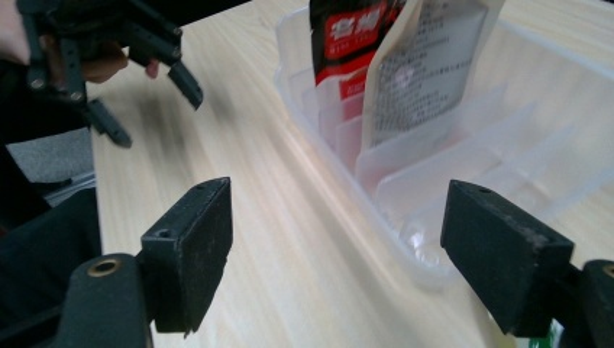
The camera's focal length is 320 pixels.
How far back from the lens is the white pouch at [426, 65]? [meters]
Roughly 0.185 m.
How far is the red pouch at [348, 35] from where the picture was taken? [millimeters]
Roughly 202 mm.
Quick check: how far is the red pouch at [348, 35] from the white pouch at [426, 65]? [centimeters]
Roughly 5.4 cm.
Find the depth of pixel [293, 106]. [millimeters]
Roughly 257 mm.
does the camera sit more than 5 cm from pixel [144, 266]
Yep.
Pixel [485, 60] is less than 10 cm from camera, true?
Nope.
